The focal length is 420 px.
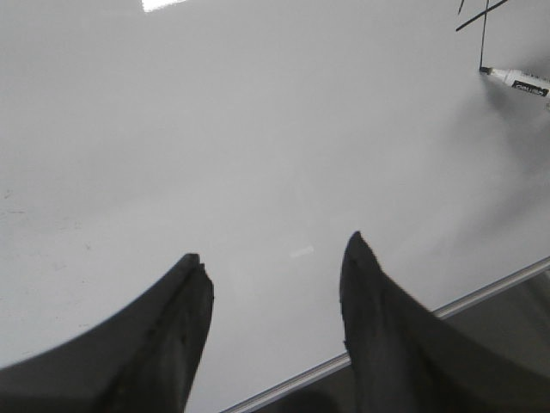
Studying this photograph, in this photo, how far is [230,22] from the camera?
0.970ft

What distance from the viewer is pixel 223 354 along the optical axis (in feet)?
1.32

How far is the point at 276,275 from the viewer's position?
389 millimetres

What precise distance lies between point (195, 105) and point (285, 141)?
0.08 metres

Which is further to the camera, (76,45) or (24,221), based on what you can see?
(24,221)

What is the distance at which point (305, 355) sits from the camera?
438mm

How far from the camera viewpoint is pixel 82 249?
1.046ft

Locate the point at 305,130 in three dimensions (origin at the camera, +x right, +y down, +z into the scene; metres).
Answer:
(0.024, -0.047, 0.346)

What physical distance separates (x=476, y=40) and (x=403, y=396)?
38.0 centimetres

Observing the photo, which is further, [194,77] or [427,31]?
[427,31]

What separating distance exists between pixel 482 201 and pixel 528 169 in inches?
2.41

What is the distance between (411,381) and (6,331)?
0.35 m

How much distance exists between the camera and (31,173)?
28.7 cm

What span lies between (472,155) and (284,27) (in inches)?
9.16

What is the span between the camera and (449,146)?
405 mm

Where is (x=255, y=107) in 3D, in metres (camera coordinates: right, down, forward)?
(-0.015, -0.061, 0.324)

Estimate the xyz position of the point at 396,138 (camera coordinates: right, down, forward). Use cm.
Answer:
(10.9, -4.4, 38.1)

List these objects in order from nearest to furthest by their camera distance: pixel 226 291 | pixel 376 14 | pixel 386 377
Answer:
pixel 386 377, pixel 376 14, pixel 226 291

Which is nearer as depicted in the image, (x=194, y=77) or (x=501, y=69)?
(x=194, y=77)

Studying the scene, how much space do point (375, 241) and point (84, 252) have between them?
26.0 cm

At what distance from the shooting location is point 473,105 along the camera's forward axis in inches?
15.67

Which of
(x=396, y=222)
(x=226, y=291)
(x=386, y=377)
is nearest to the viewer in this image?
(x=386, y=377)

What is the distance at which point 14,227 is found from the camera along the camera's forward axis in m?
0.30
